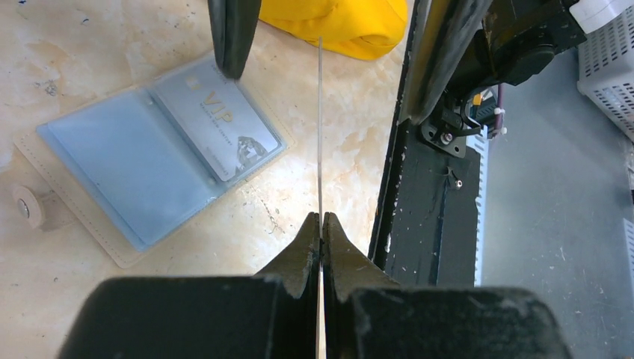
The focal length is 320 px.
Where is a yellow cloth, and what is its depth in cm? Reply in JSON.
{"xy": [359, 25], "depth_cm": 27.0}
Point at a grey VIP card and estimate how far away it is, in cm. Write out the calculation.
Pixel: (225, 129)
Edges: (178, 69), (255, 166)
Size in pixels = √((255 - 178)² + (166 - 69)²) = 124 px
True size ≈ 9.2 cm
Distance from the camera = focal length · true size / size in pixels = 320 · 9.2 / 124 = 23.7 cm
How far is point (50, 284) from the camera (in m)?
0.185
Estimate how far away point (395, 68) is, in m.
0.374
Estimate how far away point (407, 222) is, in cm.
32.1
